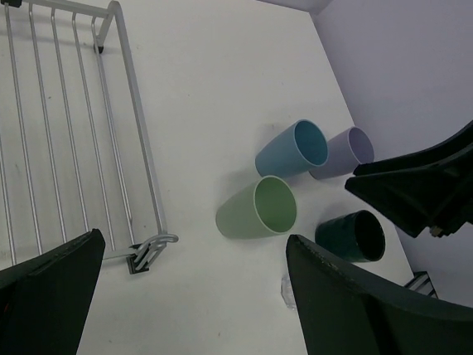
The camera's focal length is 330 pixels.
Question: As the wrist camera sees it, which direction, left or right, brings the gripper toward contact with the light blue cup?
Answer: Right.

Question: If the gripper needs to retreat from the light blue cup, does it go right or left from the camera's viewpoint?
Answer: Left.

